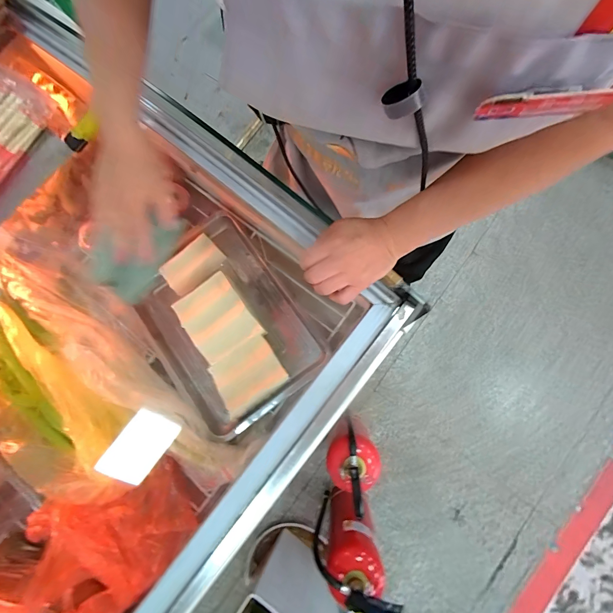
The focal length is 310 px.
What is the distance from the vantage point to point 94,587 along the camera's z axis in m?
0.466

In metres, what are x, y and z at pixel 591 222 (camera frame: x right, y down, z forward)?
(1.060, -0.312, 1.166)

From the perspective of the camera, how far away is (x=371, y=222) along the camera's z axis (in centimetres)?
35.6

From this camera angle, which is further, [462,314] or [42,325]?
[462,314]

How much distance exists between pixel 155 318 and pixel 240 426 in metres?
0.293

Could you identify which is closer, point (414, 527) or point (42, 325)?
point (42, 325)

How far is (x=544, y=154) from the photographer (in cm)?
24.9

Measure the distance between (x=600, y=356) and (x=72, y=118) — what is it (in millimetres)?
1585

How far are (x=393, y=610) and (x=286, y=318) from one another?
2.094 ft

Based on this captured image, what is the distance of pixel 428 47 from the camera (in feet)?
0.587

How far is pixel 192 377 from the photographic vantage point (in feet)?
2.103

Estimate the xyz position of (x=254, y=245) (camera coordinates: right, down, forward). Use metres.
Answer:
(-0.112, -0.130, 0.667)

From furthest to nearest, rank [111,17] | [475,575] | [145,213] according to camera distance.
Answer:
1. [475,575]
2. [145,213]
3. [111,17]

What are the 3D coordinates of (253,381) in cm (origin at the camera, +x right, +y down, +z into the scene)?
(-9.6, 13.5, 56.7)

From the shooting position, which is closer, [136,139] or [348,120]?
[348,120]

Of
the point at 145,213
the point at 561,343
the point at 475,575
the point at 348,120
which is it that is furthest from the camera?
the point at 561,343

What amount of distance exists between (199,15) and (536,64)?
5.371 ft

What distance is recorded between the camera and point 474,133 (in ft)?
0.757

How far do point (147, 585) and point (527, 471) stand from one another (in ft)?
3.592

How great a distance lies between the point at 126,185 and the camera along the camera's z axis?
374mm

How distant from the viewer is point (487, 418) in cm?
105.5

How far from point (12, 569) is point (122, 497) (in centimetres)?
20.7

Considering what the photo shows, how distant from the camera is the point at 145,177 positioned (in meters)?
0.370
